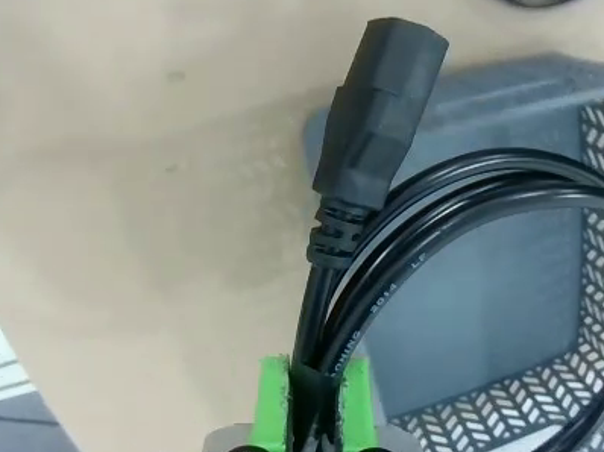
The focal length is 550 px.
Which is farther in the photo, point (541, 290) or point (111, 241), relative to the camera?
point (541, 290)

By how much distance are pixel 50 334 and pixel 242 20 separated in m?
0.259

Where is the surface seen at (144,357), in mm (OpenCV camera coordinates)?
(-120, 97, 398)

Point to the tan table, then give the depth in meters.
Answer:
[99, 96], 0.317 meters

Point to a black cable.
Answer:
(378, 301)

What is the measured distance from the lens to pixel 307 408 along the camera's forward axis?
13.6cm

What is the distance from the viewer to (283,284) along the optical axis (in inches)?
15.38

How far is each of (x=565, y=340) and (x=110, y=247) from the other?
1.290 ft

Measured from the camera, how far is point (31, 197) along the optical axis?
335 millimetres

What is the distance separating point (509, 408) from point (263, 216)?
0.268 metres

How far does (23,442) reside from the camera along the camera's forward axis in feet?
4.898

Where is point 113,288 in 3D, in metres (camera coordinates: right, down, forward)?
(-0.133, 0.043, 0.371)

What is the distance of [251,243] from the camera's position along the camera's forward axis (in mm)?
373

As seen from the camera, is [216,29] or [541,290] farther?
[541,290]

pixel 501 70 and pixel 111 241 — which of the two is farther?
pixel 111 241

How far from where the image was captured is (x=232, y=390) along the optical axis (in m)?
0.423

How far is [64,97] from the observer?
313mm

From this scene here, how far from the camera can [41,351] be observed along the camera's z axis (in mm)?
382

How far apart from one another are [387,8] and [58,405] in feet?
1.259
